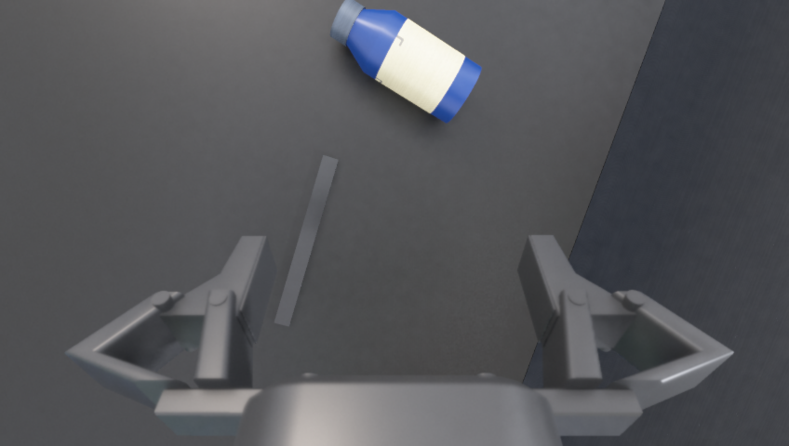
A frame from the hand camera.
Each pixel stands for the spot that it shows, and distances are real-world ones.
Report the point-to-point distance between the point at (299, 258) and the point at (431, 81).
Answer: 6.8 in
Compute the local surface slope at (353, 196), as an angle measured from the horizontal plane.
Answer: 0 degrees
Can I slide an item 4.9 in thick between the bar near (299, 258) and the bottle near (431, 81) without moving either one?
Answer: No
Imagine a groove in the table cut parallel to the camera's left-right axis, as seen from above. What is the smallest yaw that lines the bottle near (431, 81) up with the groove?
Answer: 30 degrees
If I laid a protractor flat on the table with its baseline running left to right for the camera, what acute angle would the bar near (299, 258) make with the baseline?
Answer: 73 degrees
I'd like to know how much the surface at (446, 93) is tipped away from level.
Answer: 29 degrees
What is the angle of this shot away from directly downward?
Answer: 9 degrees
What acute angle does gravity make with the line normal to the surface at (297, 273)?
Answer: 0 degrees
